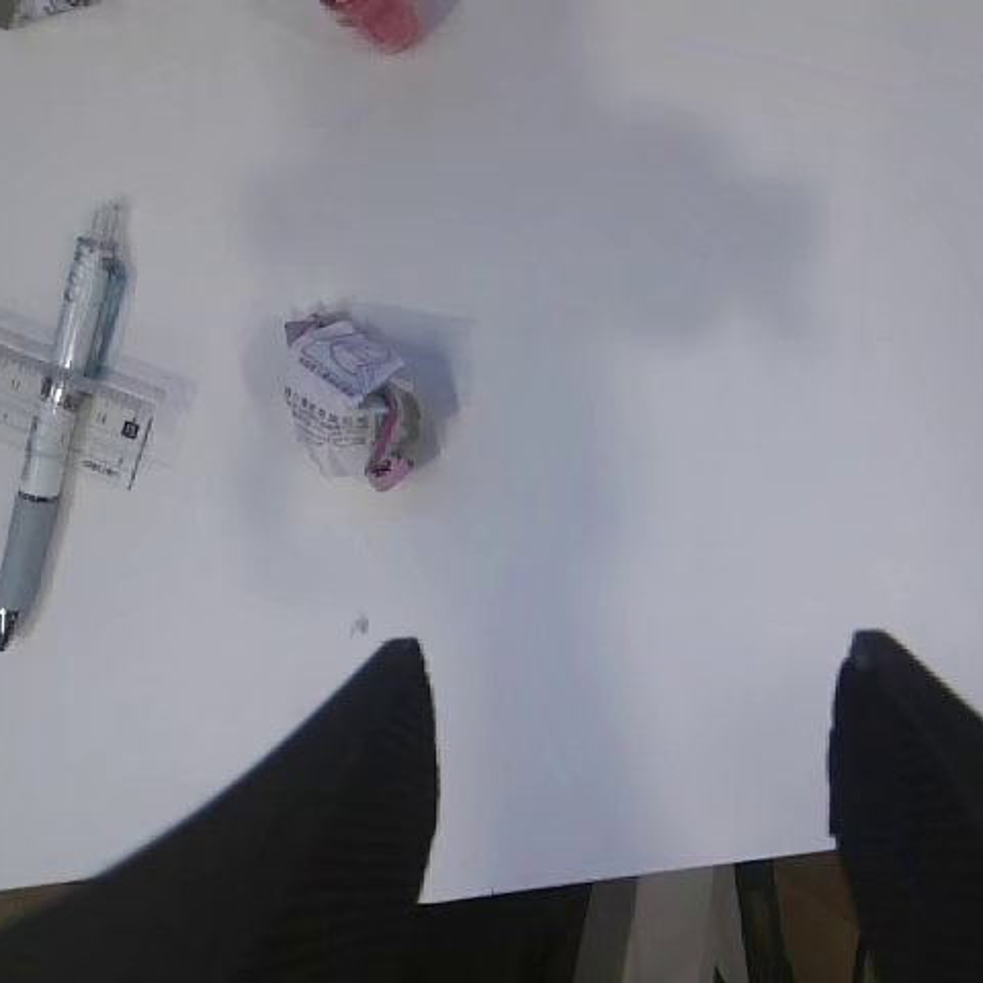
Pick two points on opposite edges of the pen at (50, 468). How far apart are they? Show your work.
Actual span ≈ 14.8 cm
Endpoints: (8, 642), (115, 204)
Span in pixels = √((115 − 8)² + (642 − 204)²) = 451 px
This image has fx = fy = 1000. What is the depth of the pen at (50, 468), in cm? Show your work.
Distance = focal length × actual span / span in pixels = 1000 × 14.8 / 451 = 32.8 cm
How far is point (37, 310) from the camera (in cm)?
32.7
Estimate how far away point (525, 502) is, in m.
0.319
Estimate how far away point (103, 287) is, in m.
0.318
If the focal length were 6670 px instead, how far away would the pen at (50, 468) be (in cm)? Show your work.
Distance = focal length × actual span / span in pixels = 6670 × 14.8 / 451 = 218.9 cm
